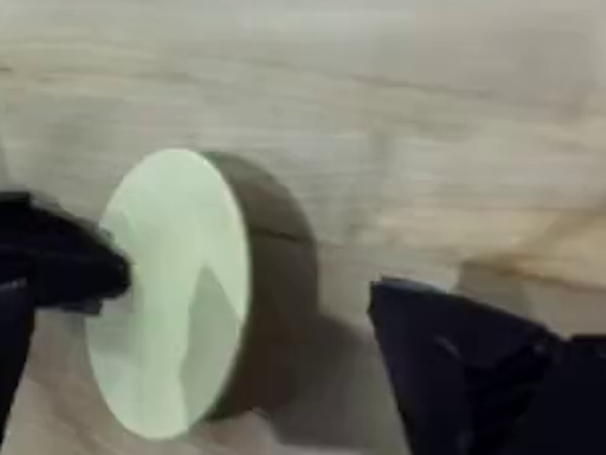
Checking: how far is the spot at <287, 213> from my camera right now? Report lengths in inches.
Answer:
11.8
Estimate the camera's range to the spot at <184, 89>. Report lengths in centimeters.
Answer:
32.1
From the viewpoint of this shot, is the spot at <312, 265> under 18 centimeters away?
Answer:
nope
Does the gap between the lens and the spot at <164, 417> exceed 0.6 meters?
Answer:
nope
